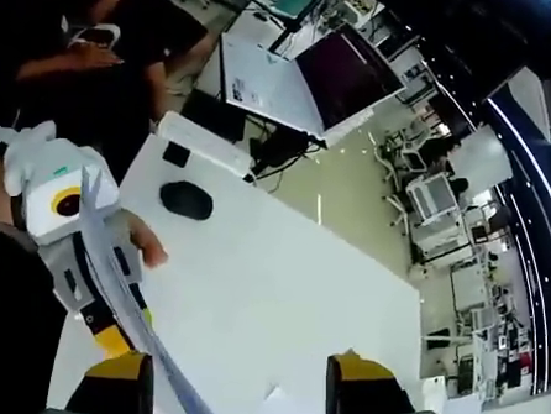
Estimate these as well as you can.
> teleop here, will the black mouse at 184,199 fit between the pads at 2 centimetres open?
Nope
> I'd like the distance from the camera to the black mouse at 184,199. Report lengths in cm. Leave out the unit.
45.8
